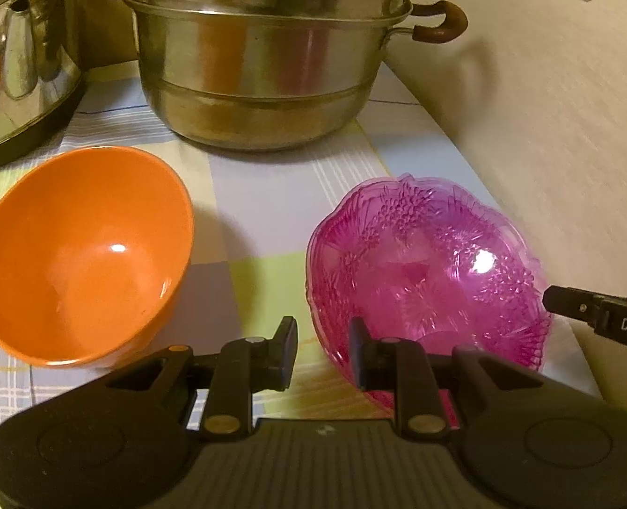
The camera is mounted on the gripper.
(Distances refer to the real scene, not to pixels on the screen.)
Going straight from the point at (152,39) to the point at (94,376) covers 10.5 in.
The distance between the lens and the point at (212,180) is 12.0 in.
The point at (195,346) appears at a camera distance of 8.7 in.
As for the point at (220,320) and the point at (216,123), the farther away is the point at (216,123).
